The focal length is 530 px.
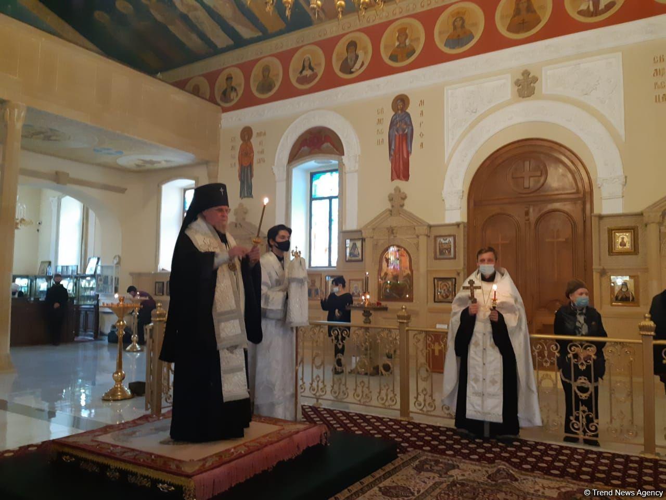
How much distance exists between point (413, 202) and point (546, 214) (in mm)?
2382

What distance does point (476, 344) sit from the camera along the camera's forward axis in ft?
16.9

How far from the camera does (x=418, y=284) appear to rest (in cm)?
993

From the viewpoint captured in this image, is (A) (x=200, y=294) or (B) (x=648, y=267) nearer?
(A) (x=200, y=294)

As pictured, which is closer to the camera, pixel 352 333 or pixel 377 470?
pixel 377 470

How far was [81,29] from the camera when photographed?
521 inches

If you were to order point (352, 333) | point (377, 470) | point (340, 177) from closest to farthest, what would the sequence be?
point (377, 470), point (352, 333), point (340, 177)

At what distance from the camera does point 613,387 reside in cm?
782

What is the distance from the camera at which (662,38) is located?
8.25 m

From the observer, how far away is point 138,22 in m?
12.7

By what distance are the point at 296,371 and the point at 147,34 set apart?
10990mm

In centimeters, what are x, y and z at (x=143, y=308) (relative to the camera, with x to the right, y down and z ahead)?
(-452, 138, 1274)

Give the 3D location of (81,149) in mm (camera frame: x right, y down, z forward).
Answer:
(-5907, -2357, 12570)

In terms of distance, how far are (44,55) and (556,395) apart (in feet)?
32.1

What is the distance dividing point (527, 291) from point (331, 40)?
6.65 metres

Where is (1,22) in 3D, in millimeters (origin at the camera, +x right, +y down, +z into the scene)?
(-5477, -3750, 8820)

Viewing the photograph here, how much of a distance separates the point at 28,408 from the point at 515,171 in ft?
26.8

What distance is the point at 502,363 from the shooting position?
5039mm

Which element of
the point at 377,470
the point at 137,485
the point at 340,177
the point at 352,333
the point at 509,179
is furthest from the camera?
the point at 340,177

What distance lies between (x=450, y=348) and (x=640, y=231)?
15.6 feet

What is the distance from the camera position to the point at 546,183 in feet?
30.1

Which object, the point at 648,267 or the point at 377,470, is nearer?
the point at 377,470

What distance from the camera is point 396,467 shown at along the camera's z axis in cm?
416
